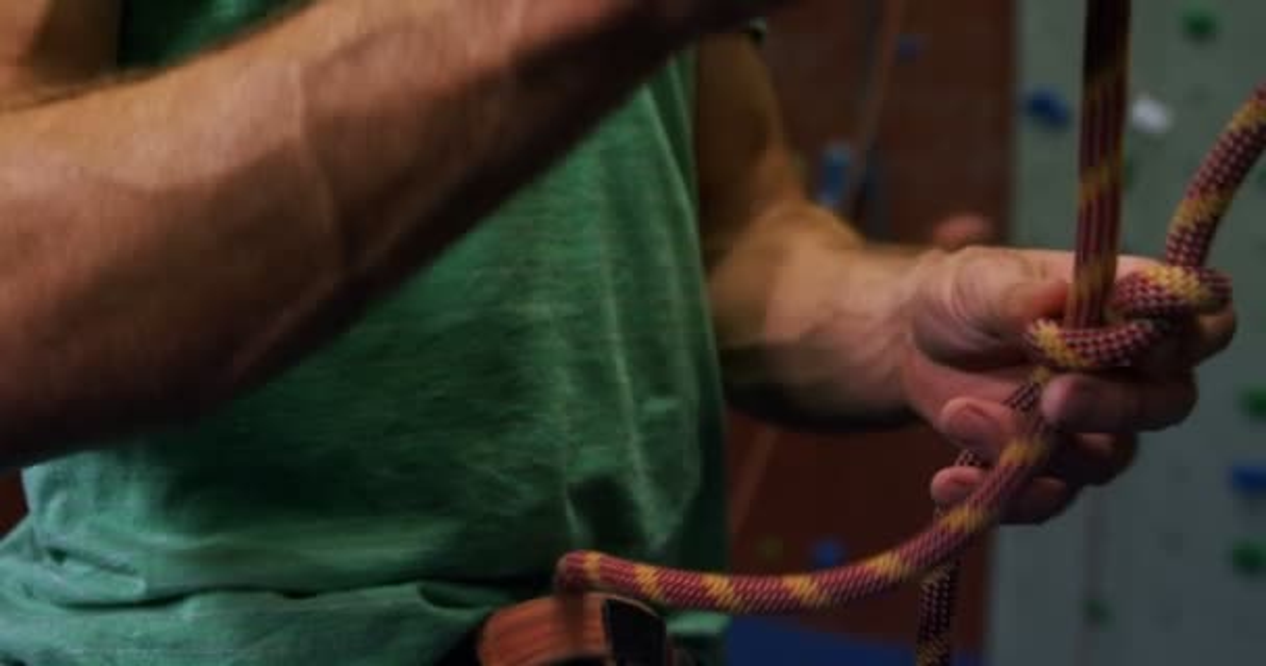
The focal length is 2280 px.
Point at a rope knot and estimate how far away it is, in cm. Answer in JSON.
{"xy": [1131, 319], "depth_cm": 66.0}
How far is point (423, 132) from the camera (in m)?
0.601
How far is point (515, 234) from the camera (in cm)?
78.7
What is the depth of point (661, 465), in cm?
84.5
